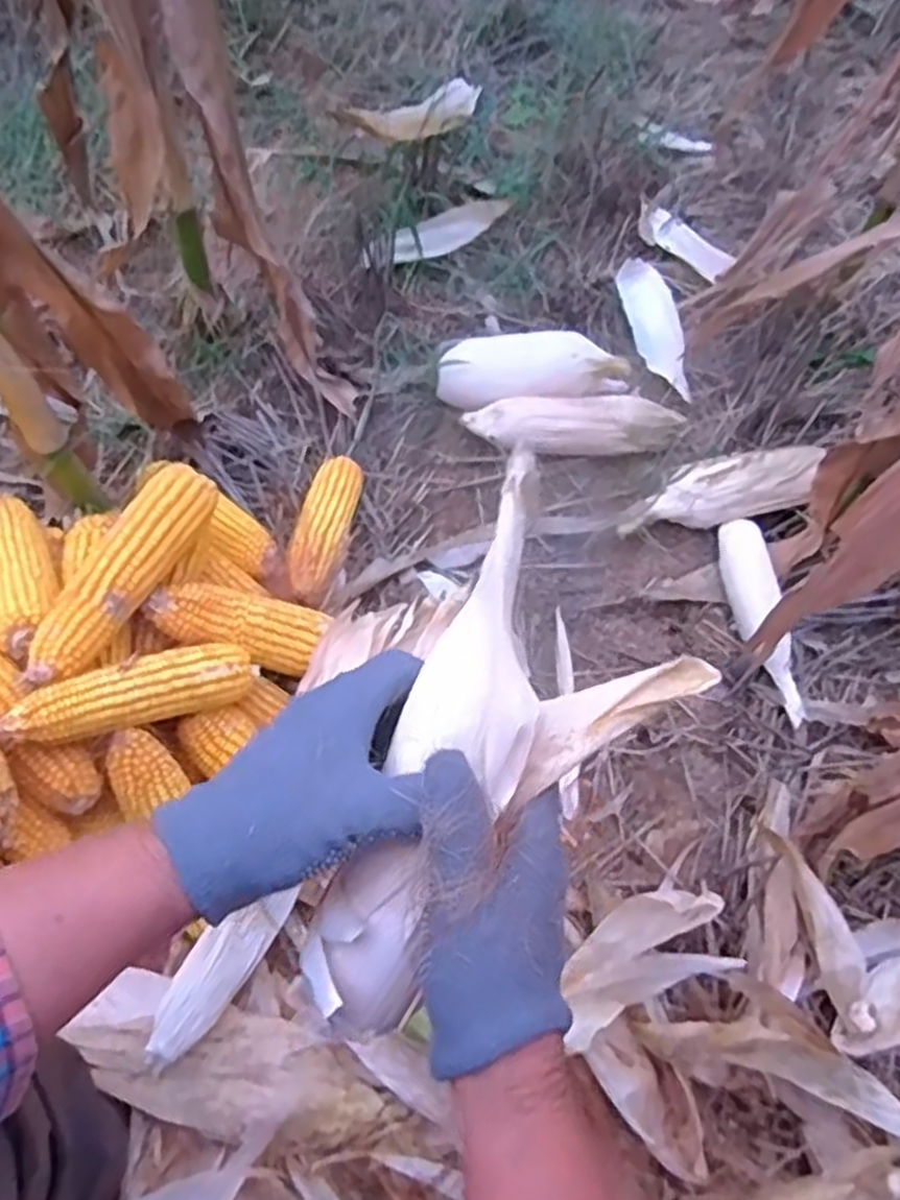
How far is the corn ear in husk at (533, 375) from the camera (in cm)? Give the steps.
Edge pixels: (435, 389), (630, 364)
Actual size ≈ 24.1 cm
Size in pixels = √((630 − 435)² + (389 − 364)²) = 197 px
Focal length ≈ 830 px
Depth = focal length × actual size ÷ size in pixels = 830 × 24.1 ÷ 197 = 101.5 cm
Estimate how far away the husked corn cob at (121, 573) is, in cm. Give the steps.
Edge pixels: (199, 473), (32, 686)
Actual size ≈ 22.5 cm
Size in pixels = √((199 − 32)² + (686 − 473)²) = 271 px
Depth = focal length × actual size ÷ size in pixels = 830 × 22.5 ÷ 271 = 68.9 cm
